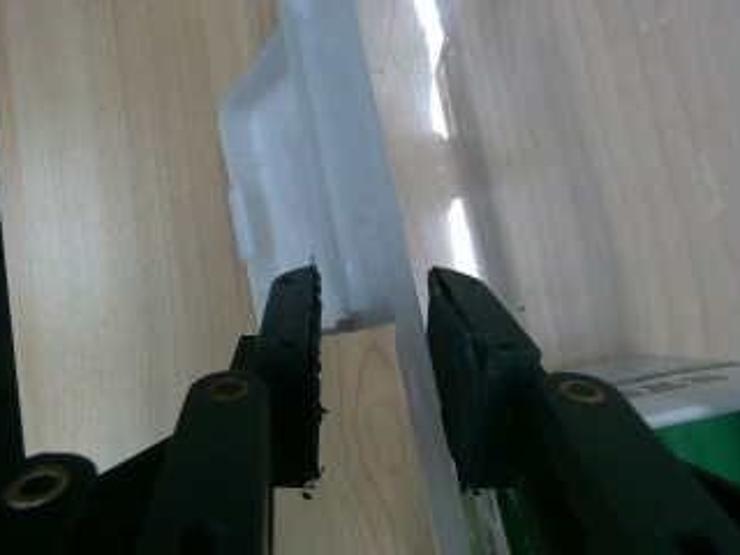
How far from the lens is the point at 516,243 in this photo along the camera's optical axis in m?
0.187

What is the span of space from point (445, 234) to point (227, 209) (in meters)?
0.081

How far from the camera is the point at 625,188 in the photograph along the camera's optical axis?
191mm

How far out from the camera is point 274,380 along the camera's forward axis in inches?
2.92

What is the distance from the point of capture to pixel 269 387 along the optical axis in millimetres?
74

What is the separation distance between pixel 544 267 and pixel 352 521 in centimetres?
11.3

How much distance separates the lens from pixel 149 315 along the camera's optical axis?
0.585ft

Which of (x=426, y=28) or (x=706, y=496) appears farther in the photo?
(x=426, y=28)

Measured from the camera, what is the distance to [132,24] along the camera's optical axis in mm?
189

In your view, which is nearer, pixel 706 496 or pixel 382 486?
pixel 706 496

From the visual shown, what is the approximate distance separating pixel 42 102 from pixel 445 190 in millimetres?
158

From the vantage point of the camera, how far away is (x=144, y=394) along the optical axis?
175mm

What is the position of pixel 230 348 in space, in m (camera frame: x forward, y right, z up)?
(0.178, -0.051, -0.025)

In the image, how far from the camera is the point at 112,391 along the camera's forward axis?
0.175 m

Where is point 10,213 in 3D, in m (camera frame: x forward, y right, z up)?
(0.179, -0.136, 0.024)

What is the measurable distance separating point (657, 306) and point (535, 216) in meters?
0.053
